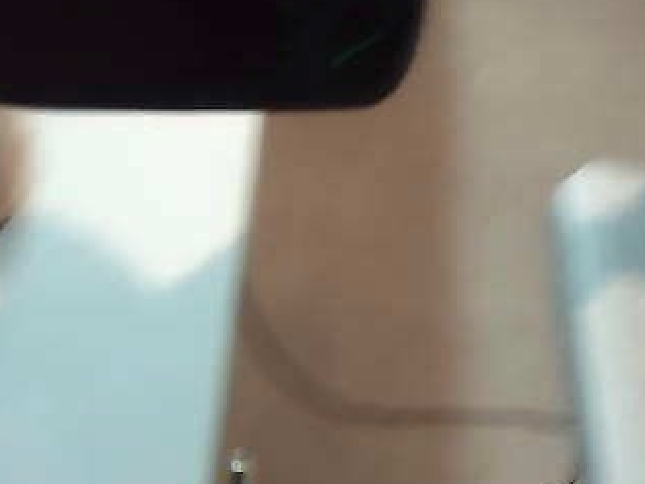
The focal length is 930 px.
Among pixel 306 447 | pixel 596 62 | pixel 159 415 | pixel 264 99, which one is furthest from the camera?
pixel 596 62

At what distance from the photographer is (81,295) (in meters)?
0.38

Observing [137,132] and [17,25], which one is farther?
[137,132]

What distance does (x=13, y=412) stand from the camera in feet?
1.13

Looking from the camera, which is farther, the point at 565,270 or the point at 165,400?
the point at 565,270

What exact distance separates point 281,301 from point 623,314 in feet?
2.91

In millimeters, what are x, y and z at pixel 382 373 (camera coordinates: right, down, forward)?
(83, 183, 1301)

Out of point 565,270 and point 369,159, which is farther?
point 369,159

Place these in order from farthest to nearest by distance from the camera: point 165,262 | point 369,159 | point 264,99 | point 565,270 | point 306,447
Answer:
point 369,159, point 306,447, point 565,270, point 165,262, point 264,99

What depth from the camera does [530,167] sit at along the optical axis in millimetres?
1627

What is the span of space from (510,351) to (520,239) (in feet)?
0.72

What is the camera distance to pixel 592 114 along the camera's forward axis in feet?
5.77

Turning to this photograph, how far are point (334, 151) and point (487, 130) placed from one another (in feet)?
1.00

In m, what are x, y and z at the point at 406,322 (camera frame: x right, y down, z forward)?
(0.123, 0.117, 1.362)

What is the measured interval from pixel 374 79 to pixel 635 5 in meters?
2.05

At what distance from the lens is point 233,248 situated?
16.22 inches

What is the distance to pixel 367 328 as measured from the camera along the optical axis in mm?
1338

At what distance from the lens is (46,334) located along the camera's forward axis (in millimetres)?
365

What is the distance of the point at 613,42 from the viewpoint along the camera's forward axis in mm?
1903

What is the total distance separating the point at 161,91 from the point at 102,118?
34.9 centimetres

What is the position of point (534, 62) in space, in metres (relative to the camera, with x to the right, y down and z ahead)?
(0.409, -0.346, 1.792)

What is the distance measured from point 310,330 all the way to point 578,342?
87.3 cm

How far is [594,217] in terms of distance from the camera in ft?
1.61
